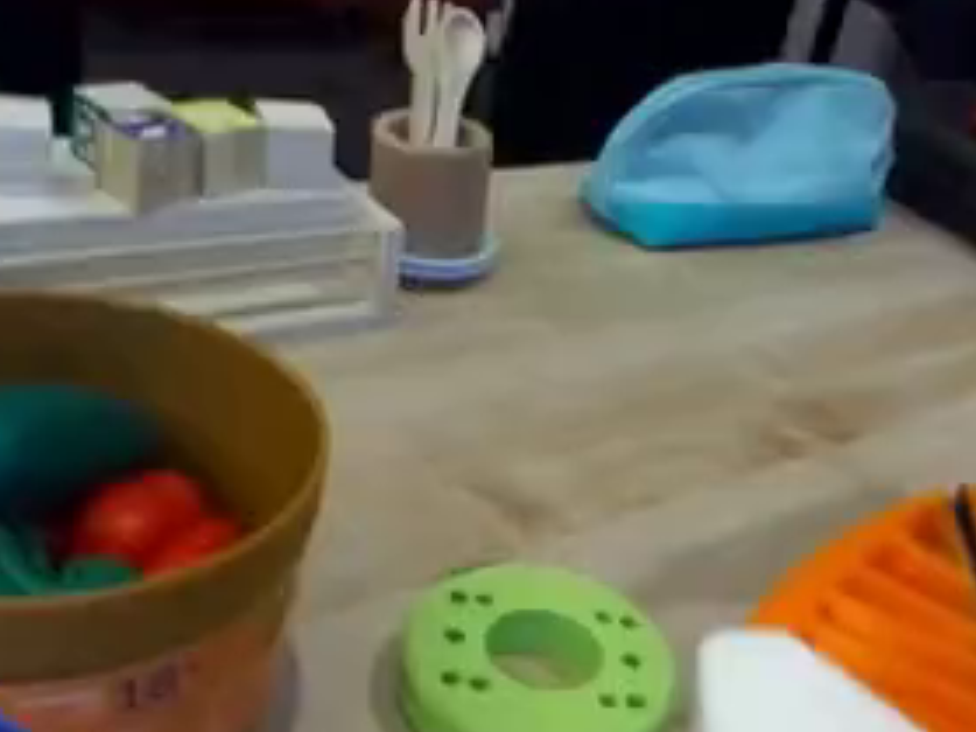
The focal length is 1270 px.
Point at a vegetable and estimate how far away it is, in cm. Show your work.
Position in the image: (36, 439)
Endpoints: (45, 387), (45, 513)
Apparent size = 513 − 387 = 126 px
Real size ≈ 3.1 cm
Distance = focal length × real size ÷ apparent size = 1270 × 3.1 ÷ 126 = 31.2 cm
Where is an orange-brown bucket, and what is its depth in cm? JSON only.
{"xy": [12, 726], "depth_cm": 27.6}
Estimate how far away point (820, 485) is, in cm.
56.6
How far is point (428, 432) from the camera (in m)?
0.527
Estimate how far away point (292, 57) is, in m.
3.299
